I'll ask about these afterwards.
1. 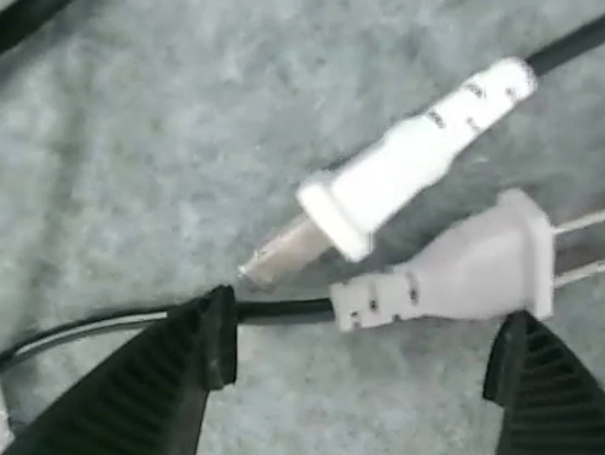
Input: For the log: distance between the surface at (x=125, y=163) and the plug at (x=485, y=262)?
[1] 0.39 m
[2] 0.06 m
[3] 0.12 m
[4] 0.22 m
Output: 2
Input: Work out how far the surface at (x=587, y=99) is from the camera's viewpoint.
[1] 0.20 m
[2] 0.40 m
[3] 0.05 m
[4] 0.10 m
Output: 4
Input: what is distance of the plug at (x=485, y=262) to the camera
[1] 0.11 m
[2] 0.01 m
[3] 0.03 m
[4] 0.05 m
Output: 1
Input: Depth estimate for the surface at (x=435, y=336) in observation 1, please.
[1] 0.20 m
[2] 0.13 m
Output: 2
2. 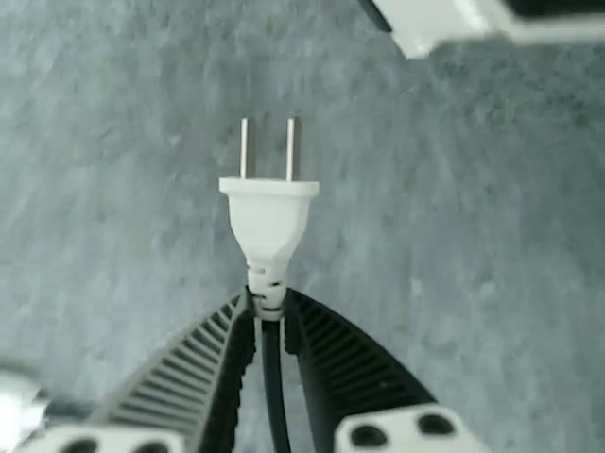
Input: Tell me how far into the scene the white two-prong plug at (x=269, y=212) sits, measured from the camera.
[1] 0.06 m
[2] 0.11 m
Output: 2
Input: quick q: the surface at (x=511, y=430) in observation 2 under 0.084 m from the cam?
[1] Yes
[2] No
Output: 2
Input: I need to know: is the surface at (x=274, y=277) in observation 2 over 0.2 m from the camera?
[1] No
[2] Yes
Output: 1
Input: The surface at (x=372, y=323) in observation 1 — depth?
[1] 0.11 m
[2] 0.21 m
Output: 1
